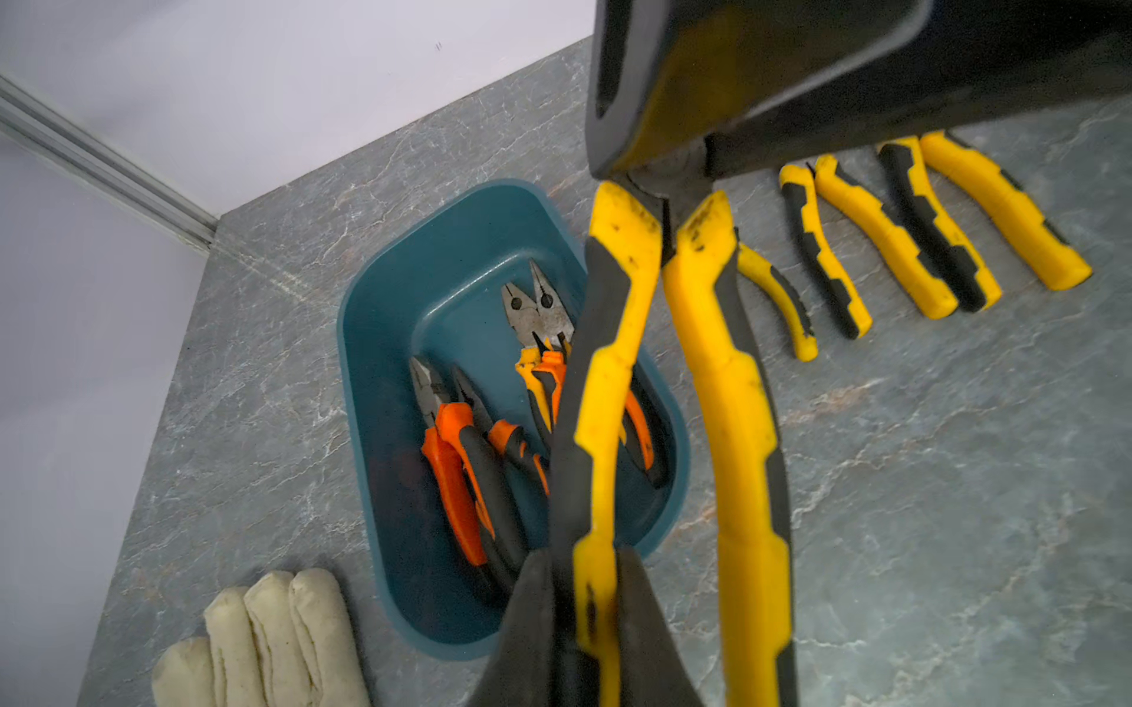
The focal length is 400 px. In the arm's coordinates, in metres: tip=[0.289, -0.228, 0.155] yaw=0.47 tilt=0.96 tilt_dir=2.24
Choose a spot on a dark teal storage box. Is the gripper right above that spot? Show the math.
Dark teal storage box: pixel (378, 378)
Going straight down, the gripper lands at: (643, 566)
Gap right in the picture ≈ -0.164 m
Gap up in the picture ≈ 0.107 m
Picture right, in the arm's axes = (cos(yaw), sin(yaw)) = (cos(0.47), sin(0.47)) = (0.892, 0.453)
Picture up, in the arm's axes = (-sin(yaw), cos(yaw)) = (-0.453, 0.892)
Move = gap right × picture right + gap up × picture up = -0.164 × (0.892, 0.453) + 0.107 × (-0.453, 0.892) = (-0.195, 0.021) m
New position = tip + move = (0.289, -0.228) + (-0.195, 0.021) = (0.094, -0.207) m
Distance to move = √((-0.195)² + 0.021²) = 0.196 m
Lined up (within 0.02 m)? 0.196 ≥ 0.02, so no
